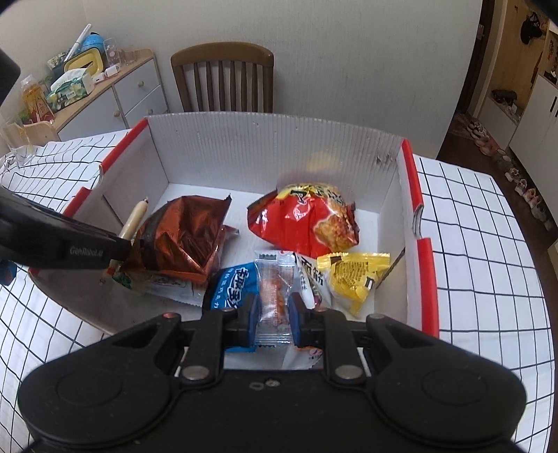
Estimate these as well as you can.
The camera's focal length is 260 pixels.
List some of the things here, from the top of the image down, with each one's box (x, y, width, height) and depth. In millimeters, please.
1. wooden chair: [171, 42, 103, 71]; 734 mm
2. white drawer cabinet: [114, 60, 45, 53]; 748 mm
3. white drawer cabinet: [126, 85, 41, 42]; 898 mm
4. white drawer cabinet: [58, 89, 68, 52]; 636 mm
5. white cardboard box: [33, 112, 405, 224]; 289 mm
6. shoe: [471, 125, 17, 13]; 1723 mm
7. shoe: [479, 146, 17, 11]; 1606 mm
8. red snack bag: [247, 184, 112, 74]; 218 mm
9. brown foil snack bag: [120, 195, 111, 88]; 186 mm
10. yellow snack packet: [317, 252, 73, 65]; 191 mm
11. blue snack packet: [202, 262, 57, 49]; 187 mm

